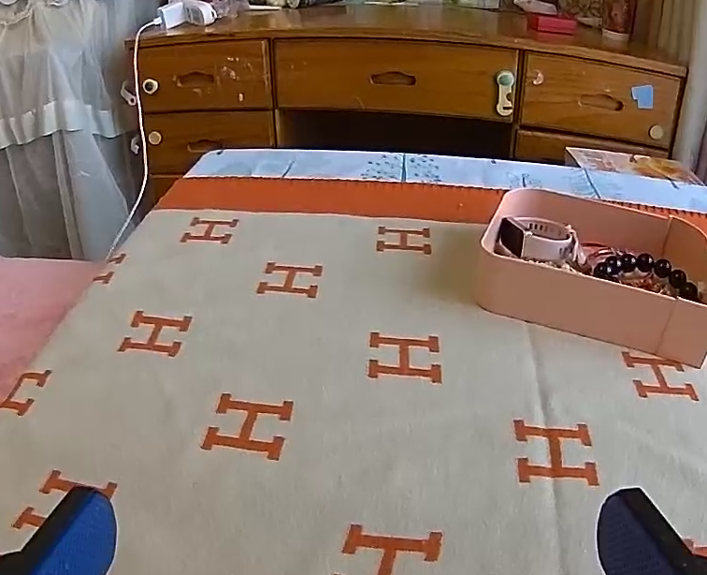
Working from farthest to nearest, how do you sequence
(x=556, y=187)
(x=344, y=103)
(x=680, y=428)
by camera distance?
(x=344, y=103) > (x=556, y=187) > (x=680, y=428)

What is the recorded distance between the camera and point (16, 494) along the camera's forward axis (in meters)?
0.272

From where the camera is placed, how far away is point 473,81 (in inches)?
42.24

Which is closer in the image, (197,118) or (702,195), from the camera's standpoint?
(702,195)

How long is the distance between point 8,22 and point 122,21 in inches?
11.53

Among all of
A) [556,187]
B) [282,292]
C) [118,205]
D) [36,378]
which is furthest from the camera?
[118,205]

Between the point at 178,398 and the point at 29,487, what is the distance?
109mm

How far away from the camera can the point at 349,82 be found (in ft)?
3.696

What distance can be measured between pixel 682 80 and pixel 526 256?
33.01 inches

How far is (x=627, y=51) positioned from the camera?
100.5 cm

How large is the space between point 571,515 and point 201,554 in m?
0.187

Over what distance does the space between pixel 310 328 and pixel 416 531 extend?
0.565 feet

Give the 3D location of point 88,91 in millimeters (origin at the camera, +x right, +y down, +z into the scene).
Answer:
(-615, -468, 1192)

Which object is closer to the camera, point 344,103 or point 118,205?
point 344,103

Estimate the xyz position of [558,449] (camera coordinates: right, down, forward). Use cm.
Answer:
(11.6, 8.9, 30.0)

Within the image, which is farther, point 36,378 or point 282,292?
point 282,292

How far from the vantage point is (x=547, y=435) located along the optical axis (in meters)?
0.308

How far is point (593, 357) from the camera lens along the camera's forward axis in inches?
14.30

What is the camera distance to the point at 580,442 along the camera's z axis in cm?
30.4

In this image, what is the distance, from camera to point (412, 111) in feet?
3.719

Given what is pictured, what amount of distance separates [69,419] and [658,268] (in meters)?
0.444

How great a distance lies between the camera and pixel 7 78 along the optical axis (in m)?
1.115

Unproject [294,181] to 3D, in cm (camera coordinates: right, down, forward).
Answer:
(-6.2, -11.2, 59.6)
